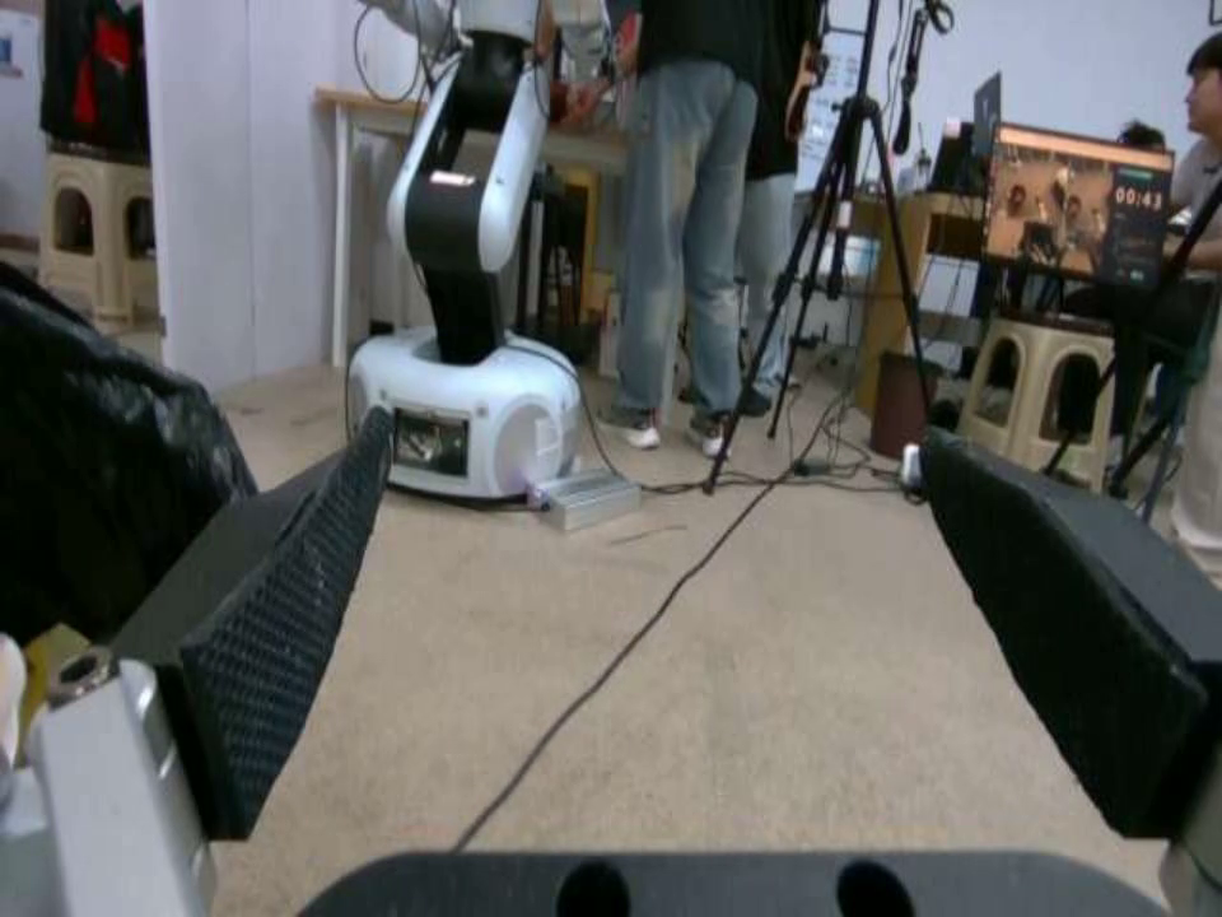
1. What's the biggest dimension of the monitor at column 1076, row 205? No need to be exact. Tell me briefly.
The length of the monitor at column 1076, row 205 is about 0.5 metres.
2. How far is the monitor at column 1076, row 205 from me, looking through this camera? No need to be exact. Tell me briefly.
The z-distance from the camera to the monitor at column 1076, row 205 is 1.8 metres.
